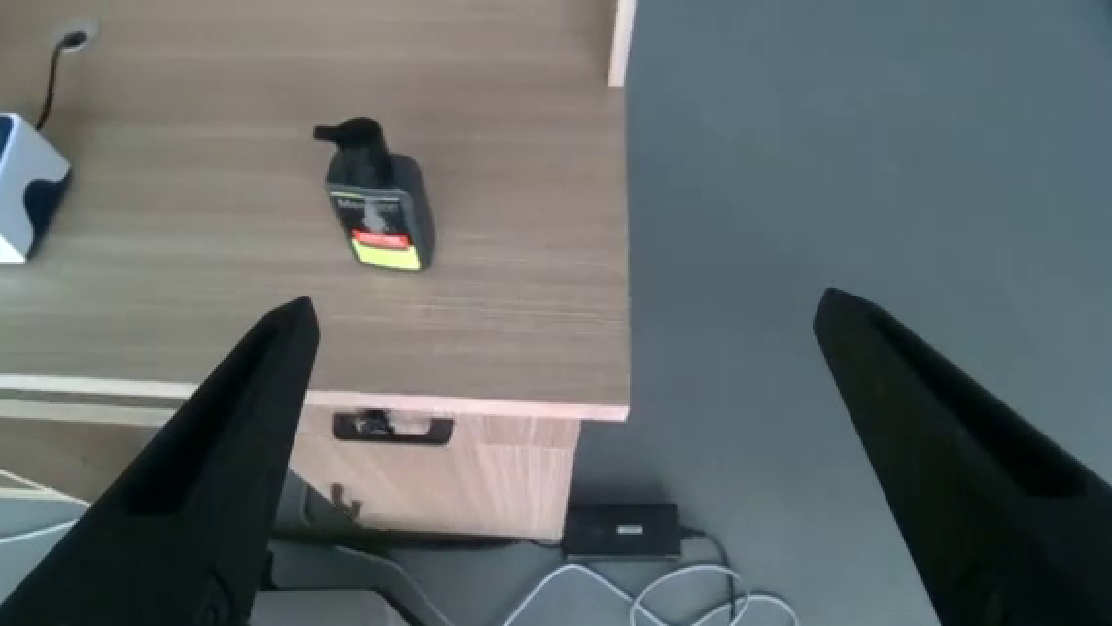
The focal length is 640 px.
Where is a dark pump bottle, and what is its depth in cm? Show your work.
Location: (374, 181)
Endpoints: (332, 206), (423, 185)
Apparent size = sqrt((423 - 332)**2 + (206 - 185)**2) = 93 px
Actual size ~ 6.7 cm
Distance from the camera = focal length * actual size / apparent size = 640 * 6.7 / 93 = 46.1 cm
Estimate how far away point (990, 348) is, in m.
1.307
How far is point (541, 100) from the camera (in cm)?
61.5
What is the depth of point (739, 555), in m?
1.099
